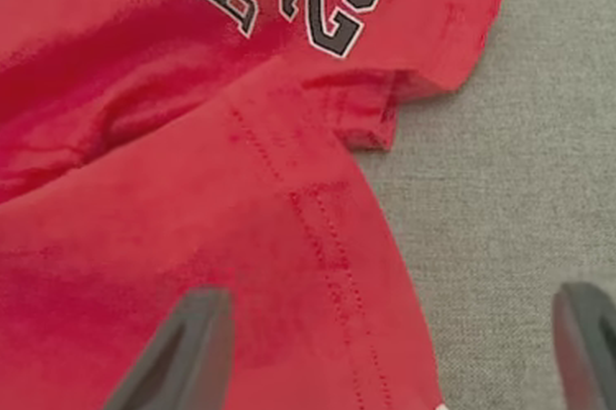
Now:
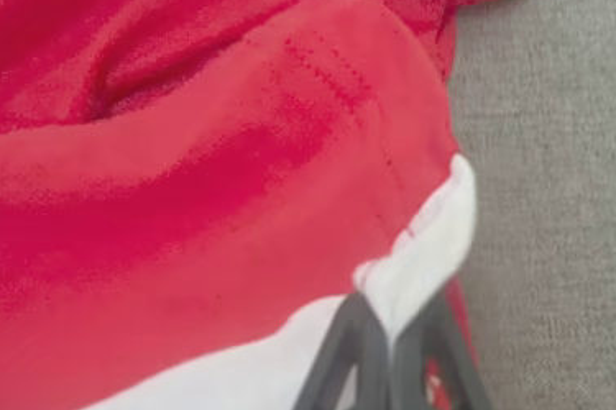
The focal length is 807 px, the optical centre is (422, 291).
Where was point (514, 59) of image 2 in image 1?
[441, 142]
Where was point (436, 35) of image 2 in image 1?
[380, 119]
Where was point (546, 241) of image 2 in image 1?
[460, 267]
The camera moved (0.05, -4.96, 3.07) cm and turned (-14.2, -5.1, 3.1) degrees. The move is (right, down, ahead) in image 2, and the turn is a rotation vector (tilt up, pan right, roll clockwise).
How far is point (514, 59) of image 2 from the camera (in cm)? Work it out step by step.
Same point in image 1: (441, 142)
Lens distortion: small
With the camera's turn undone = (441, 142) rotated by (14.2, 5.1, -3.1) degrees = (504, -84)
Parallax in y = -84 - 59 = -143 px
Pixels from centre = -84 - 291 = -375 px
Depth = (focal length × move down - pixels from centre × move ahead) / parallax = (807 × (-4.96) - (-375) × 3.07) / (-143) = (-4002.72 - (-1151.25)) / (-143) = -2851.47 / (-143) = 19.9 cm
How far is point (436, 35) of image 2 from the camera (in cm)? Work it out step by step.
Same point in image 1: (380, 119)
Lens distortion: small
With the camera's turn undone = (380, 119) rotated by (14.2, 5.1, -3.1) degrees = (436, -105)
Parallax in y = -105 - 35 = -140 px
Pixels from centre = -105 - 291 = -396 px
Depth = (focal length × move down - pixels from centre × move ahead) / parallax = (807 × (-4.96) - (-396) × 3.07) / (-140) = (-4002.72 - (-1215.72)) / (-140) = -2787 / (-140) = 19.9 cm
